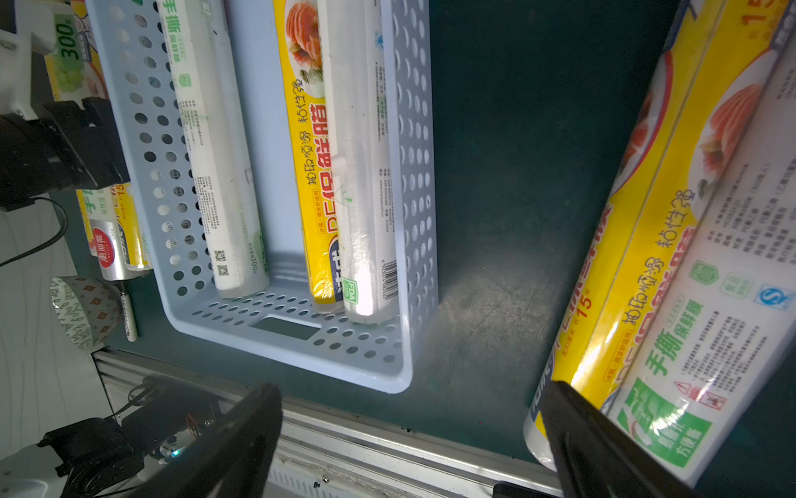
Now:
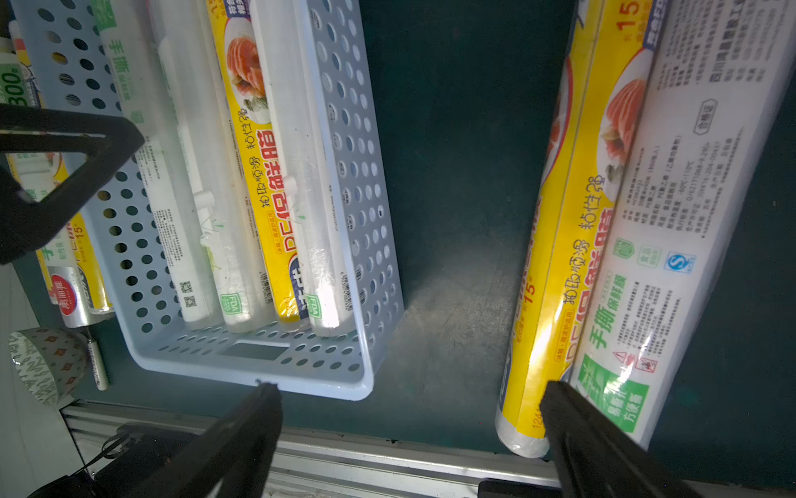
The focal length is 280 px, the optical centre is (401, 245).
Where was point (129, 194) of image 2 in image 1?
[173, 158]
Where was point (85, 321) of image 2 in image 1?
[121, 276]
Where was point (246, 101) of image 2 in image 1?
[303, 72]
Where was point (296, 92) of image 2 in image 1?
[355, 66]
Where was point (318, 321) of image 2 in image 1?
[353, 307]
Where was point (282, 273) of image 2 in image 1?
[321, 253]
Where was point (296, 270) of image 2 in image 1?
[336, 252]
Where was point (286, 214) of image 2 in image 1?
[331, 194]
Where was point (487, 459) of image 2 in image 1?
[504, 462]
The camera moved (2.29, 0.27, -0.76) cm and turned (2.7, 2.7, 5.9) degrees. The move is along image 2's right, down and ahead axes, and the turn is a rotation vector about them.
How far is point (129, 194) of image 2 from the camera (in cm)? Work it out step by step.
Match in image 1: (173, 158)
Lens distortion: small
Corrected for the turn = (173, 158) rotated by (-2.7, -2.7, -5.9) degrees = (146, 194)
Parallax in x = 146 − 129 = 17 px
Pixels from centre = 146 − 401 = -255 px
Depth = (focal length × move right − pixels from centre × move ahead) ÷ parallax = (280 × 2.29 − (-255) × (-0.76)) ÷ 17 = (641.2 − 193.8) ÷ 17 = 447.4 ÷ 17 = 26.3 cm
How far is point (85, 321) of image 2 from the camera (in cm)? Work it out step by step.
Match in image 1: (121, 276)
Lens distortion: small
Corrected for the turn = (121, 276) rotated by (-2.7, -2.7, -5.9) degrees = (96, 322)
Parallax in x = 96 − 85 = 11 px
Pixels from centre = 96 − 401 = -305 px
Depth = (focal length × move right − pixels from centre × move ahead) ÷ parallax = (280 × 2.29 − (-305) × (-0.76)) ÷ 11 = (641.2 − 231.8) ÷ 11 = 409.4 ÷ 11 = 37.2 cm
